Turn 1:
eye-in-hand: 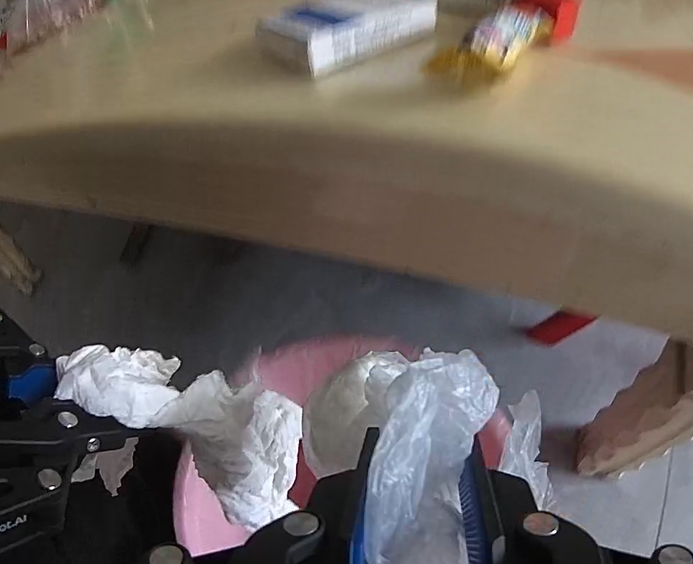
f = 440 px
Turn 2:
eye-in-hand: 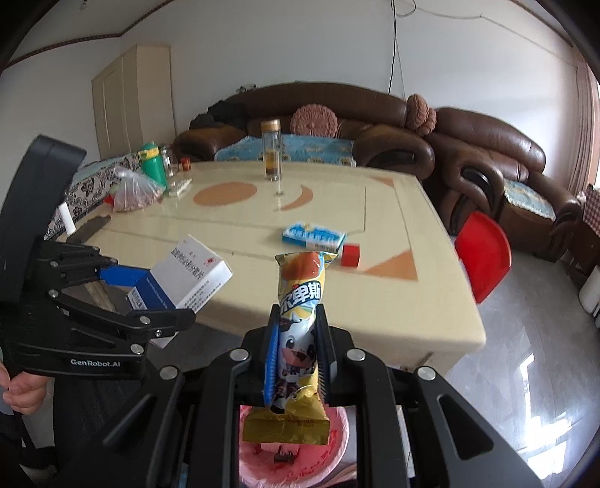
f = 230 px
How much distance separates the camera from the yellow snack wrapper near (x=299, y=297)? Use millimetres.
110 mm
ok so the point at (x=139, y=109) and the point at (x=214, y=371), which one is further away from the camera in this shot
the point at (x=139, y=109)
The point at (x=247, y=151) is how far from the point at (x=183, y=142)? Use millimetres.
569 mm
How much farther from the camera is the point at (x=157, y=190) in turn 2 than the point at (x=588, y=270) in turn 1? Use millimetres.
455 mm
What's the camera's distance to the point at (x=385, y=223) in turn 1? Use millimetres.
229 mm
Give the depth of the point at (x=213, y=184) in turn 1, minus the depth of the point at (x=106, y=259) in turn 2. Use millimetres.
102 mm
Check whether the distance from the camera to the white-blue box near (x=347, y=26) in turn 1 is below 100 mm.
no
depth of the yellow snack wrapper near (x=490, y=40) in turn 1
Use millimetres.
161 mm
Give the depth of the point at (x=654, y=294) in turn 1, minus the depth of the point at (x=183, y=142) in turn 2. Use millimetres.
-1272 mm
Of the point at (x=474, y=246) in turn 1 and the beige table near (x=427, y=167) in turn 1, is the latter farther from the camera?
no
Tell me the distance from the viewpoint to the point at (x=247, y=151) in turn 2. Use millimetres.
1391 mm
